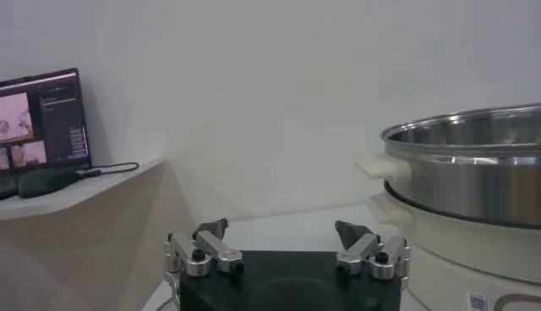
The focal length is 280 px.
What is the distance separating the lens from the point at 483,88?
64.0cm

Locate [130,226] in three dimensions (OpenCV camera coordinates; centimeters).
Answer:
(-41.3, 20.3, 80.8)

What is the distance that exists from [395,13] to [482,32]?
0.20 metres

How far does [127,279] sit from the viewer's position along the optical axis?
85.1 cm

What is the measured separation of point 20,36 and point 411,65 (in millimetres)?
1009

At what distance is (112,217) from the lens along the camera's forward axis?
2.652ft

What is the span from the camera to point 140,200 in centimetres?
78.7

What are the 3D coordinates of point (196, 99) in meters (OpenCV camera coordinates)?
(-0.194, -0.148, 0.716)

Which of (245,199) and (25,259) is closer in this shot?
(245,199)

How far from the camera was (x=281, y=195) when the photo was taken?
0.74m

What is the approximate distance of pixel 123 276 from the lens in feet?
2.79

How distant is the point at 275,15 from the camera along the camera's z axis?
66.1 cm

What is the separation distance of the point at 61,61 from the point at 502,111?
1.00 meters

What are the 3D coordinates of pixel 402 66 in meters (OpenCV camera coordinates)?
(0.309, -0.213, 0.652)

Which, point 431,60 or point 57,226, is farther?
point 57,226

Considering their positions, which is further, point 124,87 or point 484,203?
point 124,87

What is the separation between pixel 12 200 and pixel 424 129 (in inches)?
27.83

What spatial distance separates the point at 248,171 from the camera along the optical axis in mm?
737

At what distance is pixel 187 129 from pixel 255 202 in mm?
265

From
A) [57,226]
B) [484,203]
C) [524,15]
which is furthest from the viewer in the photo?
[57,226]

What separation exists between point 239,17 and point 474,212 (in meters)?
0.63

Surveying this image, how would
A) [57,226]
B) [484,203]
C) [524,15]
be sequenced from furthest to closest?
1. [57,226]
2. [524,15]
3. [484,203]

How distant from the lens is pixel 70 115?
2.334ft
